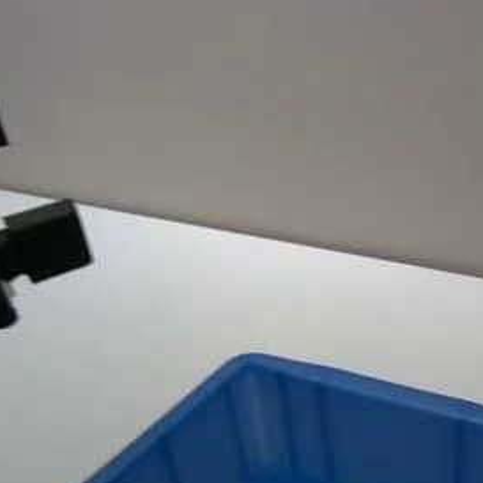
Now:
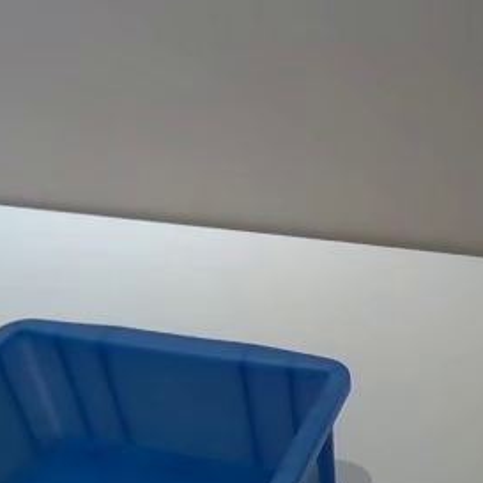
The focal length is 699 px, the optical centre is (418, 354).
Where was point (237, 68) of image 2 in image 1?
[452, 111]
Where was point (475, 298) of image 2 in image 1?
out of view
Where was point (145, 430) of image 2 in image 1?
[350, 472]
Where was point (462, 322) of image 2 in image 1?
out of view
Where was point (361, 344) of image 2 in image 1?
out of view
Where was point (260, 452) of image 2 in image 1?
out of view
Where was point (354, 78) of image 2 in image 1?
out of view
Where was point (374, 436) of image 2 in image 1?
out of view
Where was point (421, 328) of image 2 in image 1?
out of view
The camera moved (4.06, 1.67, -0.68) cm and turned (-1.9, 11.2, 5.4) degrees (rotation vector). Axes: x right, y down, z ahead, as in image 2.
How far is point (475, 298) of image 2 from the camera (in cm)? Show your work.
In image 1: out of view, so can't triangulate
Depth by eye ≈ 50.5 cm
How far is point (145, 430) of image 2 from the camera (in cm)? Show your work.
In image 1: (350, 472)
Lens distortion: small
With the camera's turn undone = (350, 472) rotated by (1.9, -11.2, -5.4) degrees = (219, 465)
Parallax in x = 219 − 145 = 74 px
Pixels from centre = 219 − 418 = -199 px
Depth = (focal length × move right − pixels from centre × move ahead) ÷ parallax = (699 × 4.06 − (-199) × (-0.68)) ÷ 74 = (2837.94 − 135.32) ÷ 74 = 2702.62 ÷ 74 = 36.5 cm
